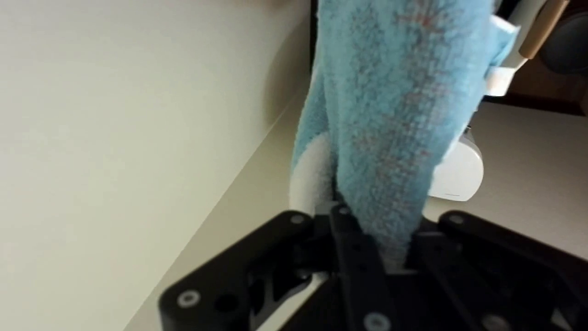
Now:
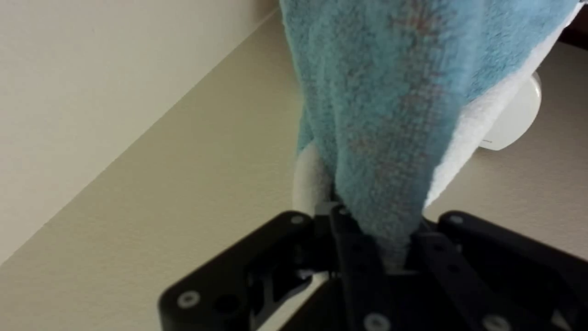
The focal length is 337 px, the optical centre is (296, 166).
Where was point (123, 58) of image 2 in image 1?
[191, 179]
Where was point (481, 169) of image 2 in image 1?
hidden
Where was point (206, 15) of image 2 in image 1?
[237, 137]
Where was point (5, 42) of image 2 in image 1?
[138, 185]
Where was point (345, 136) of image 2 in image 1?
moved
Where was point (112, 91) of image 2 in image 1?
[185, 201]
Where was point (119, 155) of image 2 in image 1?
[188, 246]
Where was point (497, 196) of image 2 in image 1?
hidden
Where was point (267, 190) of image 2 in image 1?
hidden
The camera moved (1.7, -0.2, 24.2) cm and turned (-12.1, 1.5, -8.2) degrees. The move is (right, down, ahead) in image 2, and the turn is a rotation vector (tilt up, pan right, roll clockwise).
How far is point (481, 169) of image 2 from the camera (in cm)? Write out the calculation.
Same point in image 1: hidden, so can't triangulate
Depth ≈ 73.8 cm
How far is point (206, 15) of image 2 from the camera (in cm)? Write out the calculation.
Same point in image 1: (237, 137)
Lens distortion: small
Corrected for the turn = (237, 137) rotated by (12.1, -1.5, 8.2) degrees = (235, 53)
Shift in y = 53 − 15 = 38 px
Pixels from centre = 53 − 166 = -113 px
Depth = (focal length × move down − pixels from centre × move ahead) / shift = (337 × (-0.2) − (-113) × 24.2) / 38 = (-67.4 − (-2734.6)) / 38 = 2667.2 / 38 = 70.2 cm
